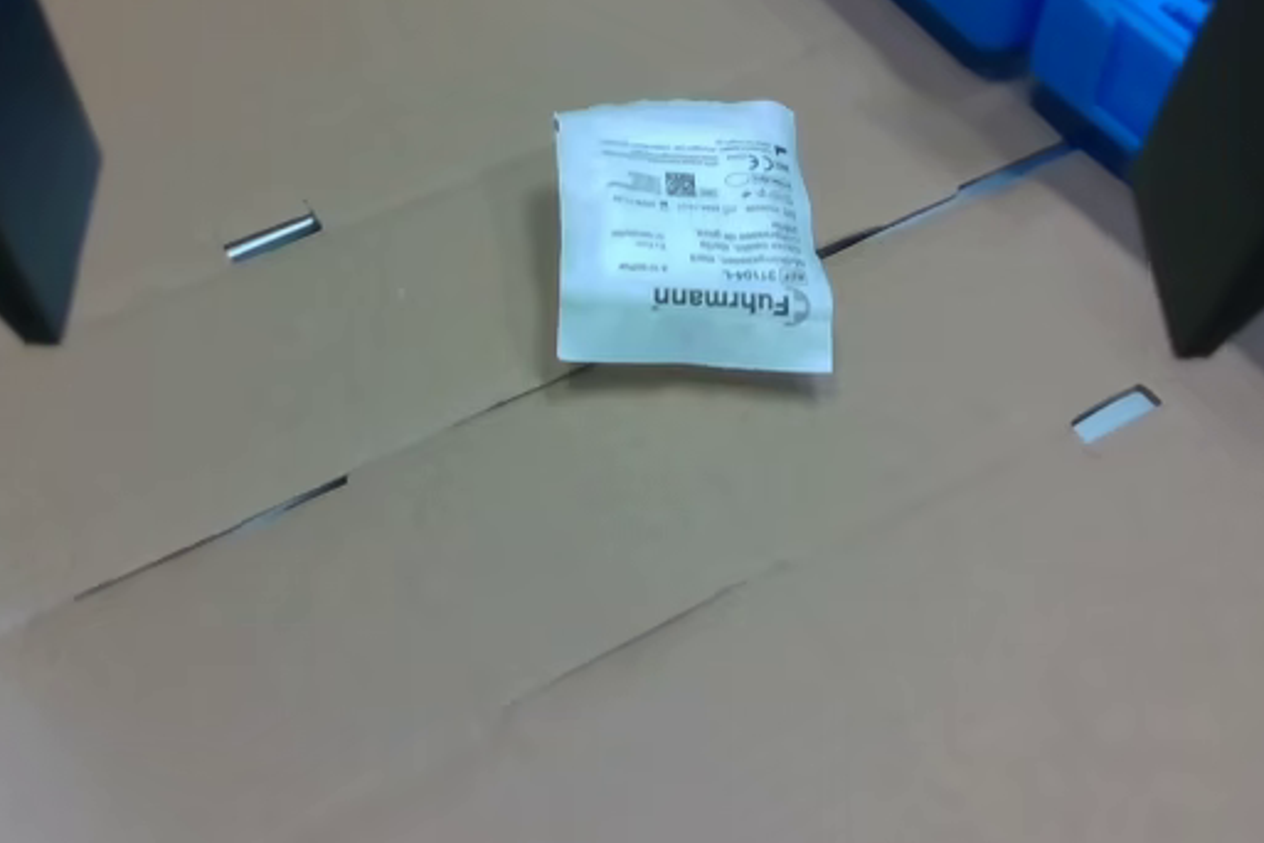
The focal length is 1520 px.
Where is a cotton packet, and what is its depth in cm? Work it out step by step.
Position in the image: (688, 237)
Opposite edges: (560, 239), (814, 239)
Span in pixels = 814 - 560 = 254 px
Physical span ≈ 6.9 cm
Depth = focal length * physical span / span in pixels = 1520 * 6.9 / 254 = 41.3 cm
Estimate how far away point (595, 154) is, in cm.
41.3
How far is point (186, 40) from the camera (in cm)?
47.4
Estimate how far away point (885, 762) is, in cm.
34.0
